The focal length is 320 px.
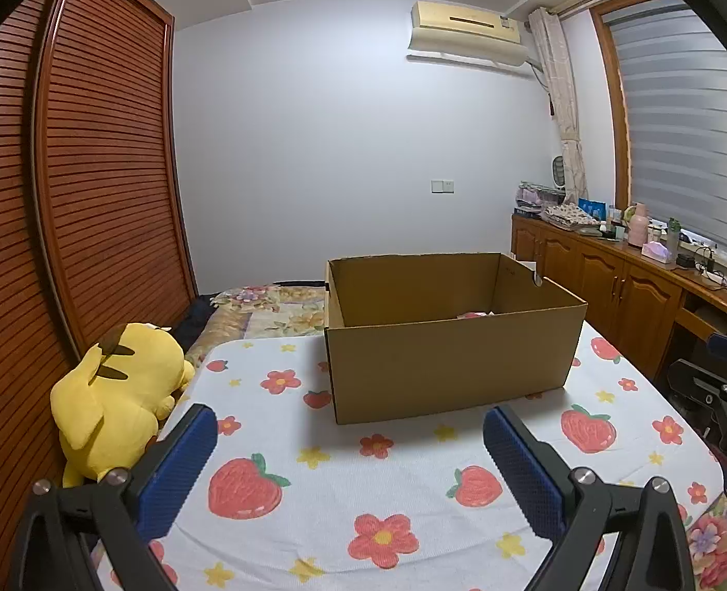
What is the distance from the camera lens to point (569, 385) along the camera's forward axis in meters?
0.36

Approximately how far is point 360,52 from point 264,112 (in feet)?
2.58

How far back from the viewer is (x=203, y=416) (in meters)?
0.09

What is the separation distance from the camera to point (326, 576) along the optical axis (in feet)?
0.54

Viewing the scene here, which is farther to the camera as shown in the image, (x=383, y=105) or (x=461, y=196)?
(x=461, y=196)

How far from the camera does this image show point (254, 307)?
1264 mm

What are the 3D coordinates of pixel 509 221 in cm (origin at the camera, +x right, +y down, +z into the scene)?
(114.8, -59.6, 227.5)

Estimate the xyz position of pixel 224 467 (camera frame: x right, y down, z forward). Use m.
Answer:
(-0.141, 0.172, 0.266)

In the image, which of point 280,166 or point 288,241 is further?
point 288,241

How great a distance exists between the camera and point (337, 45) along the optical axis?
1.68m

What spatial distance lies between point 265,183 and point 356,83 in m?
0.93

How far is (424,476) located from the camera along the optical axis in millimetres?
259

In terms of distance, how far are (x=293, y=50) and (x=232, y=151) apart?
33.11 inches

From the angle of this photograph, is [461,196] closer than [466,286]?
No

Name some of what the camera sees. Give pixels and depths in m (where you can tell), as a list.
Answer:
- open brown cardboard box (453, 366): 0.312 m
- slatted wooden wardrobe (70, 205)
- yellow plush toy (117, 413): 0.451 m
- white cloth (355, 496): 0.242 m

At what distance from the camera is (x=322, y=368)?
0.43 metres

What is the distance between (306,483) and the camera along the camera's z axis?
0.833 ft

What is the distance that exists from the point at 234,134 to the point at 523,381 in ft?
7.23
